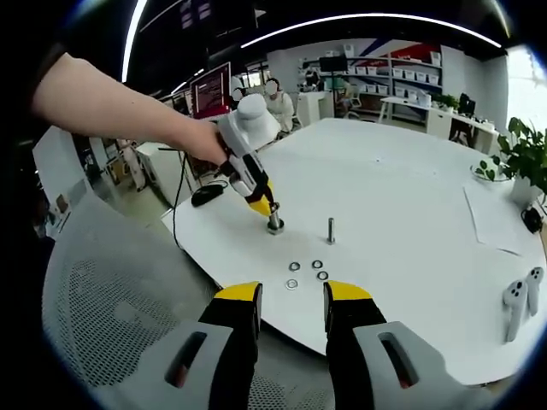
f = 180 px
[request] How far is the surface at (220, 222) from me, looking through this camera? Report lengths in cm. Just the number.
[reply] 42.9
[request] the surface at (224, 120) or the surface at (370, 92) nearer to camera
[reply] surface at (224, 120)
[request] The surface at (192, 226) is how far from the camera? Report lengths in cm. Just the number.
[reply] 43.3
